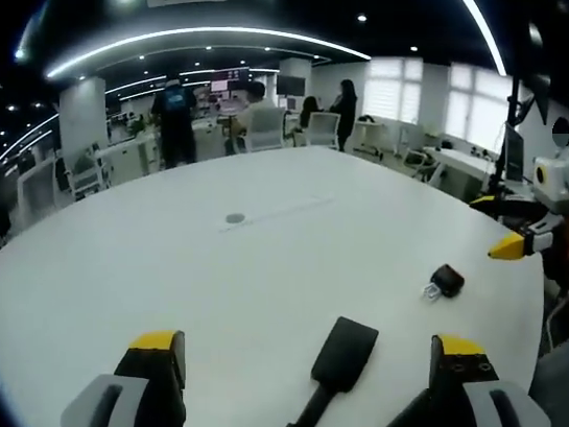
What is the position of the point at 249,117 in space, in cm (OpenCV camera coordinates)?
(-40.0, -105.2, 224.1)

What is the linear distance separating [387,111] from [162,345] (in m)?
5.187

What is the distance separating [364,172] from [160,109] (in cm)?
232.7

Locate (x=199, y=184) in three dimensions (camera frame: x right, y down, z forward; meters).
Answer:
(-0.274, -0.097, 0.675)

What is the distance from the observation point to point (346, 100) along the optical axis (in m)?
2.837

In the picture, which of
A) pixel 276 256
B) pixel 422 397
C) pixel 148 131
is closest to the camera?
pixel 422 397

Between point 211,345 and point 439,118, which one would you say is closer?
point 211,345

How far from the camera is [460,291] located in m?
0.259

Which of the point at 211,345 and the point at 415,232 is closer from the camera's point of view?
the point at 211,345

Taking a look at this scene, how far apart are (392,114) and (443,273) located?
4.853 meters

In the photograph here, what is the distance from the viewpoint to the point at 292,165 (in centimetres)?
83.5

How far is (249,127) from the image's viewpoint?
7.537 feet

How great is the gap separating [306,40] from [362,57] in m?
1.465

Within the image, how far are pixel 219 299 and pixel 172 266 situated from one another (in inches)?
4.69

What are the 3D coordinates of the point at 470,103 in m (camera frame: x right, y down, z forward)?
(3.247, -2.086, 2.544)

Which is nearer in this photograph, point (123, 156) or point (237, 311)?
point (237, 311)

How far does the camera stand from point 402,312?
9.64 inches

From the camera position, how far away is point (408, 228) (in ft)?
1.429

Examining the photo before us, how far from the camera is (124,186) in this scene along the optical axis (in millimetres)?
728

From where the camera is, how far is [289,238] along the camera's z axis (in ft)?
1.336

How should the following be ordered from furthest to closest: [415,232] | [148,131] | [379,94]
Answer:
[379,94], [148,131], [415,232]

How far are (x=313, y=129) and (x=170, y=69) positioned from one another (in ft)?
15.326

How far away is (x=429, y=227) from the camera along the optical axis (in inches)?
17.25
